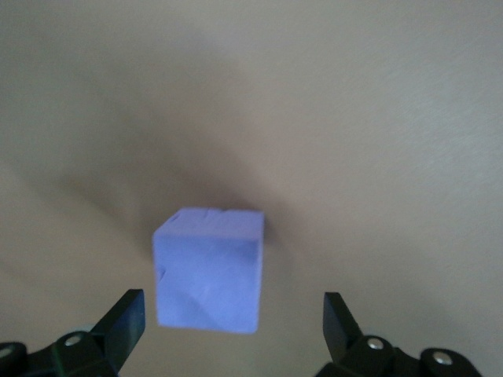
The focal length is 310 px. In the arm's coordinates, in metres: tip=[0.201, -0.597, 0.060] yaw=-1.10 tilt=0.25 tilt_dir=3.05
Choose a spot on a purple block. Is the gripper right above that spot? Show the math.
Purple block: at (207, 247)
Going straight down, the gripper lands at: (237, 298)
Offset right in the picture ≈ -0.015 m
Offset up in the picture ≈ 0.030 m
Picture right, in the arm's axes = (cos(yaw), sin(yaw)) = (cos(-1.10), sin(-1.10)) = (0.454, -0.891)
Picture up, in the arm's axes = (-sin(yaw), cos(yaw)) = (0.891, 0.454)
Move = offset right × picture right + offset up × picture up = -0.015 × (0.454, -0.891) + 0.030 × (0.891, 0.454) = (0.020, 0.027) m
Goal = tip + move = (0.201, -0.597) + (0.020, 0.027) = (0.221, -0.570) m
Length of the move = √(0.020² + 0.027²) = 0.034 m
Lined up (within 0.02 m)? 0.034 ≥ 0.02, so no
